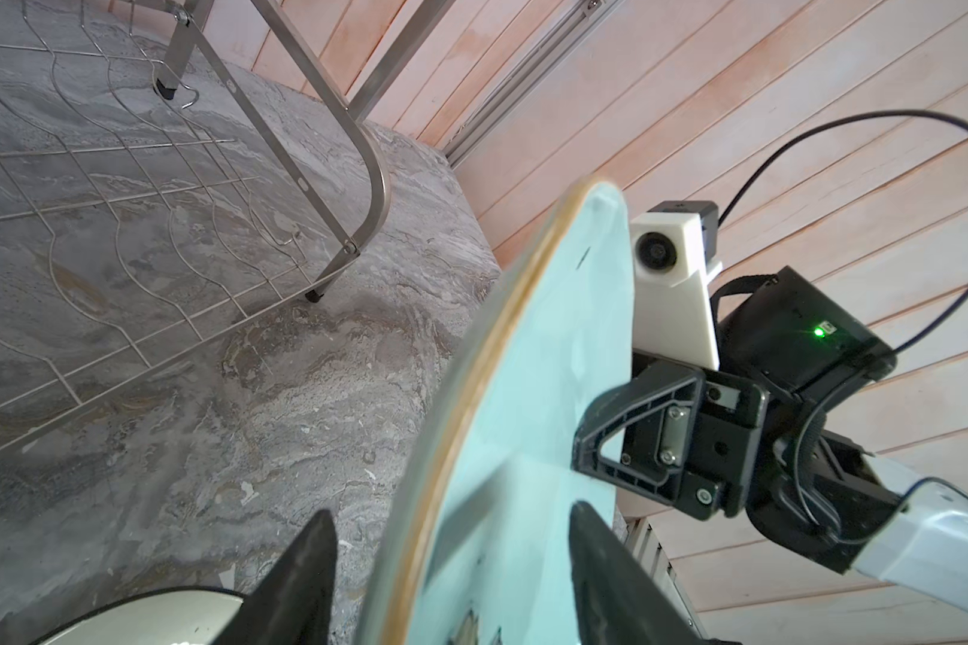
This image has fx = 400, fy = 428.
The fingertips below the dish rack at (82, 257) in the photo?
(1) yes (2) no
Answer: 1
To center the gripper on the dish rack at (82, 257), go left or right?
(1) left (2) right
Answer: 1
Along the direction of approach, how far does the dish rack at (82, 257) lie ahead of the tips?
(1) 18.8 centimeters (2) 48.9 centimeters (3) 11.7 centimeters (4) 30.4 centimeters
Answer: 1
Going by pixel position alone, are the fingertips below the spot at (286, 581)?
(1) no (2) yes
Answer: 1
